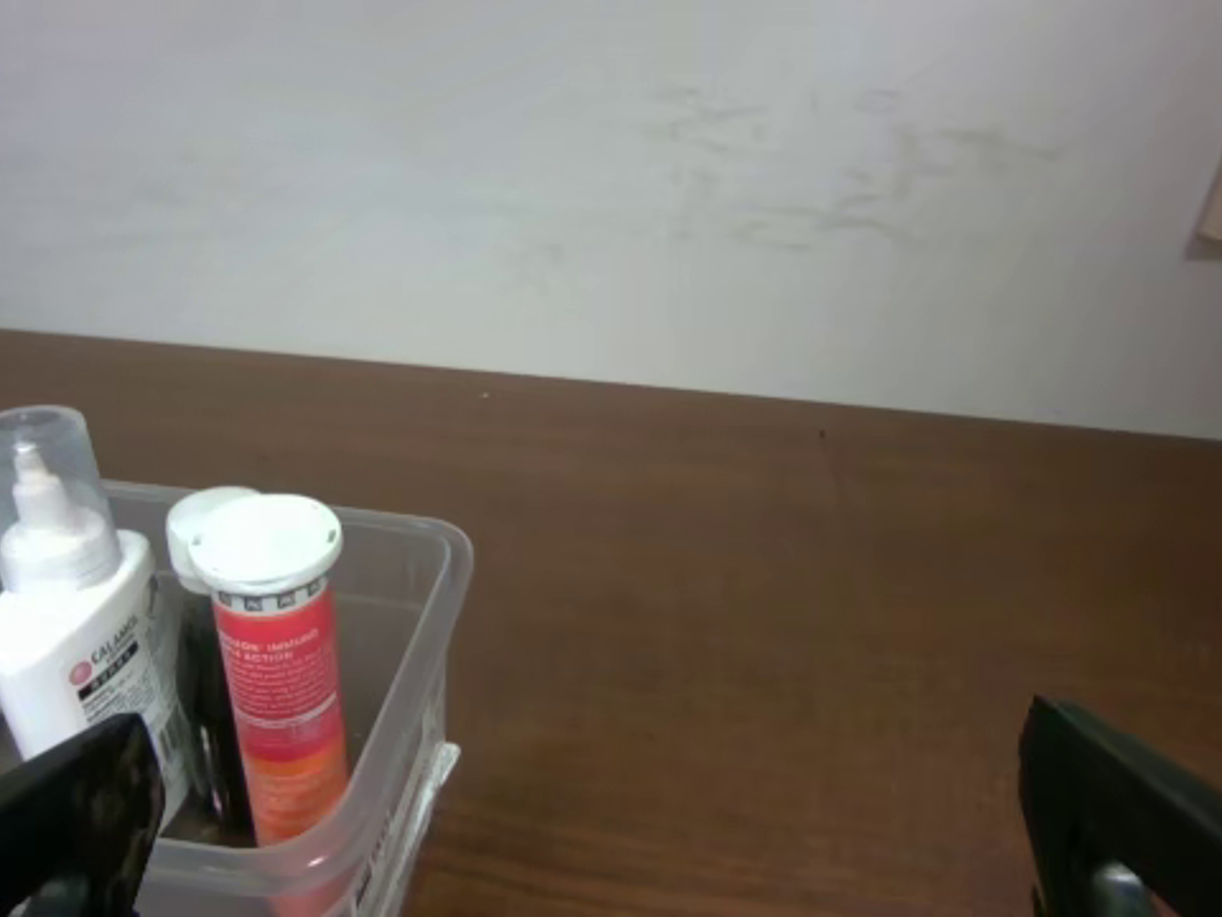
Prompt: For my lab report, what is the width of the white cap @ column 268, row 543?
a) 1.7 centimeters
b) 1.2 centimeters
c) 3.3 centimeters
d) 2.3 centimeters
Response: c

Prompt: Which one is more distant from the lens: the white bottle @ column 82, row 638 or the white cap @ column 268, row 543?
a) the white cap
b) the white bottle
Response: b

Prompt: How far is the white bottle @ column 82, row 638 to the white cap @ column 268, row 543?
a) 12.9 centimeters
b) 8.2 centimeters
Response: b

